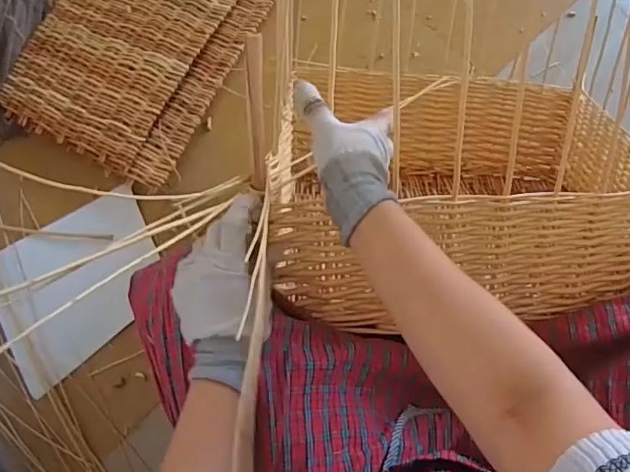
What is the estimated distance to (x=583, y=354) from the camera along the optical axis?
0.54m

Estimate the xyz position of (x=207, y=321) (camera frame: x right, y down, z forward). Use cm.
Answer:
(-9.7, 7.6, 47.1)

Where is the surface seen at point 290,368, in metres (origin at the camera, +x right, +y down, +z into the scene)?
(-0.027, 0.133, 0.531)

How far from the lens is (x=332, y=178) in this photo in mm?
457

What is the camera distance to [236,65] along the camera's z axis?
976mm

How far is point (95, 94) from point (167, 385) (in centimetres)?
60.5

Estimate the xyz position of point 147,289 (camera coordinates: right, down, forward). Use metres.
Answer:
(-0.194, 0.062, 0.594)

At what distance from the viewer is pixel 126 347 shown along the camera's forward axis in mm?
865

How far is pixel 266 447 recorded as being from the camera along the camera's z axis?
0.48 metres

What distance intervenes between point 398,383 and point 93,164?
25.91 inches

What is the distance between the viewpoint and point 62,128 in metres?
0.90

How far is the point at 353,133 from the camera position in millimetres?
485

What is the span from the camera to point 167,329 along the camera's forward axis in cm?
54.5

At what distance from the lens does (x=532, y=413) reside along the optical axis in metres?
0.32
